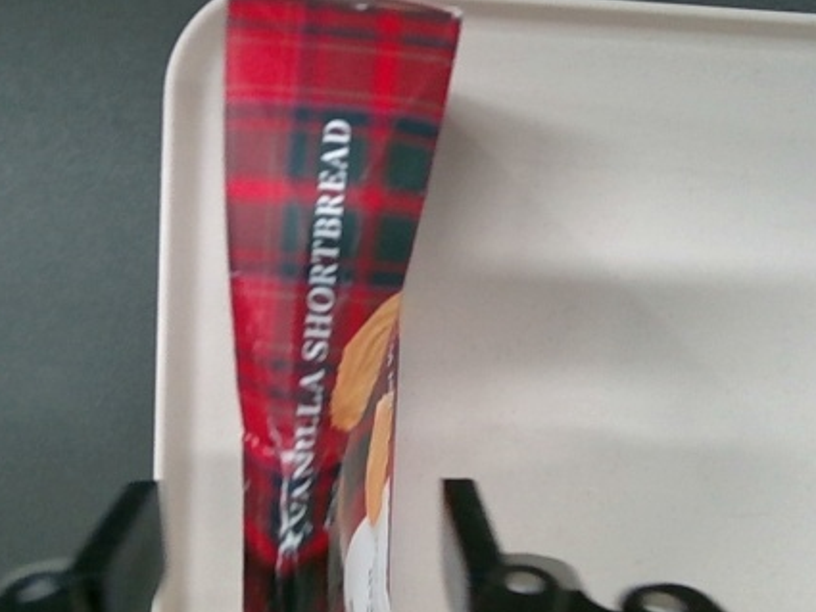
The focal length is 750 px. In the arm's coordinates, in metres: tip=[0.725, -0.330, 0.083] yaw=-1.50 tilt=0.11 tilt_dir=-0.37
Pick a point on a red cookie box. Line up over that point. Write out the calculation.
Red cookie box: pixel (325, 277)
Where the gripper would land: (293, 505)
Error right in the picture ~ 0.007 m
Error up in the picture ~ 0.054 m
Picture right, in the arm's axes = (cos(yaw), sin(yaw)) = (cos(-1.50), sin(-1.50)) = (0.071, -0.997)
Picture up, in the arm's axes = (-sin(yaw), cos(yaw)) = (0.997, 0.071)
Move = error right * picture right + error up * picture up = 0.007 * (0.071, -0.997) + 0.054 * (0.997, 0.071) = (0.054, -0.003) m
New position = tip + move = (0.725, -0.330) + (0.054, -0.003) = (0.779, -0.333) m
Length of the move = sqrt(0.054**2 + (-0.003)**2) = 0.054 m
Already lined up (within 0.02 m)? 0.054 >= 0.02, so no
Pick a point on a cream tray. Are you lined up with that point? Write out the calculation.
Cream tray: pixel (690, 277)
Where the gripper would land: (293, 505)
Error right in the picture ~ 0.124 m
Error up in the picture ~ 0.043 m
Picture right, in the arm's axes = (cos(yaw), sin(yaw)) = (cos(-1.50), sin(-1.50)) = (0.071, -0.997)
Picture up, in the arm's axes = (-sin(yaw), cos(yaw)) = (0.997, 0.071)
Move = error right * picture right + error up * picture up = 0.124 * (0.071, -0.997) + 0.043 * (0.997, 0.071) = (0.052, -0.121) m
New position = tip + move = (0.725, -0.330) + (0.052, -0.121) = (0.777, -0.451) m
Length of the move = sqrt(0.052**2 + (-0.121)**2) = 0.132 m
Lined up (within 0.02 m)? 0.132 >= 0.02, so no
